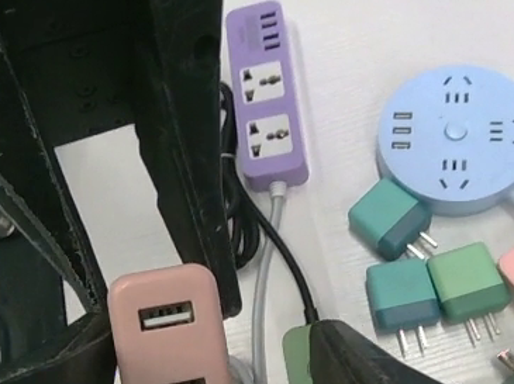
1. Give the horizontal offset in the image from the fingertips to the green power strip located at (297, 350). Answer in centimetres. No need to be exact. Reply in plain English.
Maybe 5 cm right.
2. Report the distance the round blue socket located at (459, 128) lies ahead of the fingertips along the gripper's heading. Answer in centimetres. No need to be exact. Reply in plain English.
Roughly 24 cm ahead of the tips.
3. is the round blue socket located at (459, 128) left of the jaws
Nope.
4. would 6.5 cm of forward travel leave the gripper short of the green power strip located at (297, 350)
Yep.
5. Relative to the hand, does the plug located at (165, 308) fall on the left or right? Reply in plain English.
Left!
